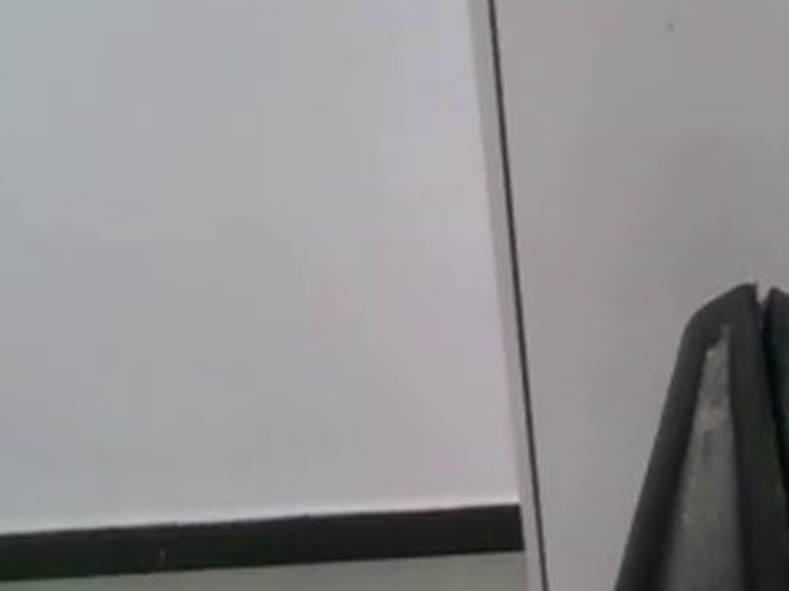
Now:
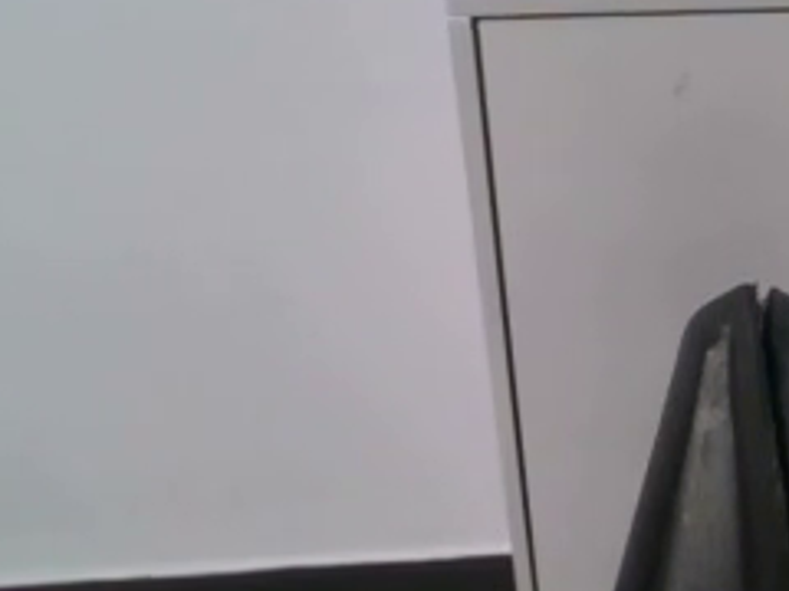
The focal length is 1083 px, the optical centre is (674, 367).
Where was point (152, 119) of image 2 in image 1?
[183, 77]
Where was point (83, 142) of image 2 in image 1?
[118, 98]
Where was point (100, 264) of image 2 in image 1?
[130, 216]
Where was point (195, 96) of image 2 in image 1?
[223, 55]
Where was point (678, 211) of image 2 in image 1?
[672, 143]
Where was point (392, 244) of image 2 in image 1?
[405, 199]
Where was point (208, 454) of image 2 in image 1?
[228, 403]
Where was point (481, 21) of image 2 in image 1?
out of view
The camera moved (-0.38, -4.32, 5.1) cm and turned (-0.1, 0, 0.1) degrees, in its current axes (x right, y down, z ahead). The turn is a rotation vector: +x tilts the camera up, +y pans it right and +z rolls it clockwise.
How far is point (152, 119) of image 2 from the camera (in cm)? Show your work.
Same point in image 1: (183, 77)
Lens distortion: small
Corrected for the turn = (183, 77) rotated by (0.1, 0, -0.1) degrees = (182, 76)
Disparity in y = 76 - 119 = -43 px
Pixels from centre = 76 - 367 = -291 px
Depth = (focal length * move down - pixels from centre * move ahead) / disparity = (1083 * (-4.32) - (-291) * 5.1) / (-43) = (-4678.56 - (-1484.1)) / (-43) = -3194.46 / (-43) = 74.3 cm
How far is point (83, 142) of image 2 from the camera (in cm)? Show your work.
Same point in image 1: (118, 98)
Lens distortion: small
Corrected for the turn = (118, 98) rotated by (0.1, 0, -0.1) degrees = (117, 97)
Disparity in y = 97 - 142 = -45 px
Pixels from centre = 97 - 367 = -270 px
Depth = (focal length * move down - pixels from centre * move ahead) / disparity = (1083 * (-4.32) - (-270) * 5.1) / (-45) = (-4678.56 - (-1377)) / (-45) = -3301.56 / (-45) = 73.4 cm
